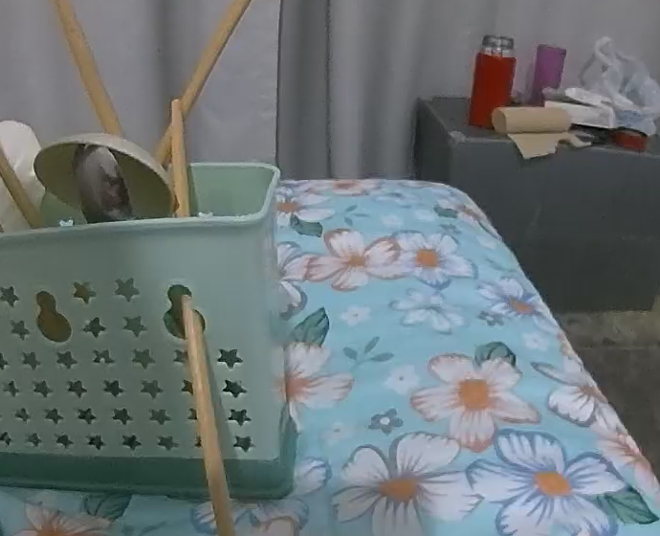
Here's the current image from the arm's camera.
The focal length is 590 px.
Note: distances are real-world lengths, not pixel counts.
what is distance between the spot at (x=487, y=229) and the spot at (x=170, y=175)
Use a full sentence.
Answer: Between the spot at (x=487, y=229) and the spot at (x=170, y=175), the distance is 33.4 cm.
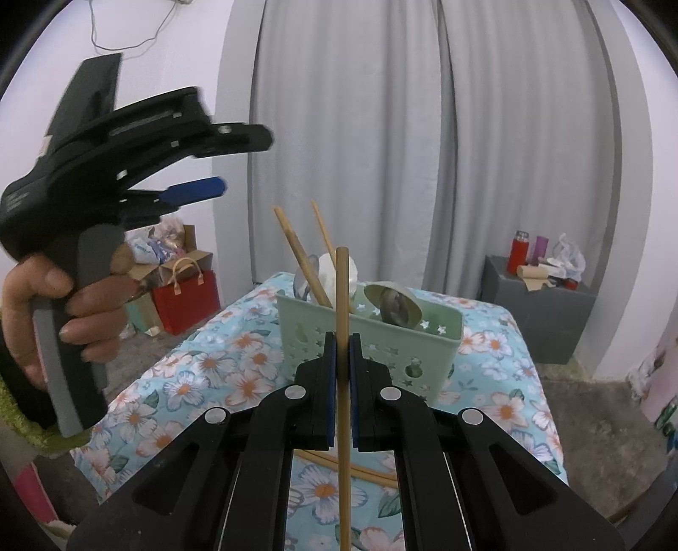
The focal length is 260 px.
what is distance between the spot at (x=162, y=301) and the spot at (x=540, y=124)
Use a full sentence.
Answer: Between the spot at (x=162, y=301) and the spot at (x=540, y=124), the distance is 209.7 cm.
